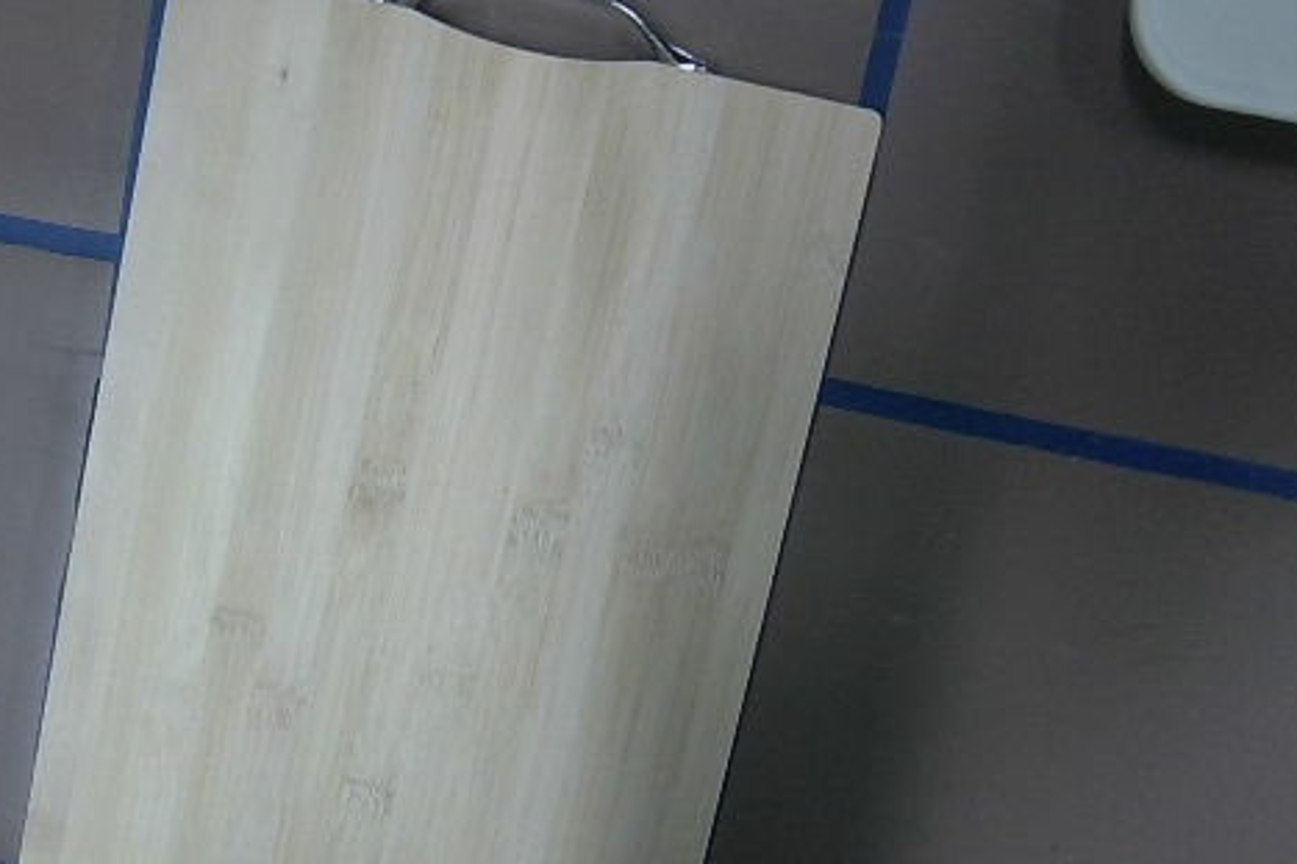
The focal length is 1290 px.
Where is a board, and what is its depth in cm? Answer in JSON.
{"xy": [473, 315], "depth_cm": 43.9}
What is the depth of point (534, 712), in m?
0.45
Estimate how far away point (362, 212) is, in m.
0.44
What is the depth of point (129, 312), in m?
0.44
